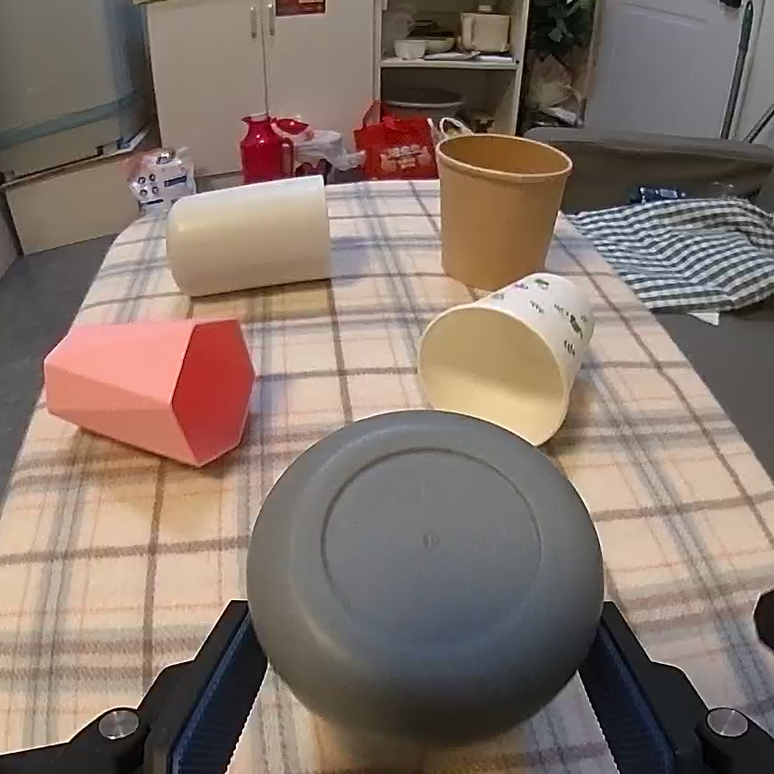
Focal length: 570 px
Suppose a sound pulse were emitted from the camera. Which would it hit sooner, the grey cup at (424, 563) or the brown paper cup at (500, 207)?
the grey cup
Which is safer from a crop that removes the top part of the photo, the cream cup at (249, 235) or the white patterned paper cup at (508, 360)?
the white patterned paper cup
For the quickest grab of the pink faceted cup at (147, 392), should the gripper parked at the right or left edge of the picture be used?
left
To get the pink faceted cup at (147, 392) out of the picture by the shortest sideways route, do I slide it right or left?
left
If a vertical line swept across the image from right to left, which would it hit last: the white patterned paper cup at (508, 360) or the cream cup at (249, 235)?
the cream cup
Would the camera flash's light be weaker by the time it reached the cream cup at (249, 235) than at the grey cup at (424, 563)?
yes
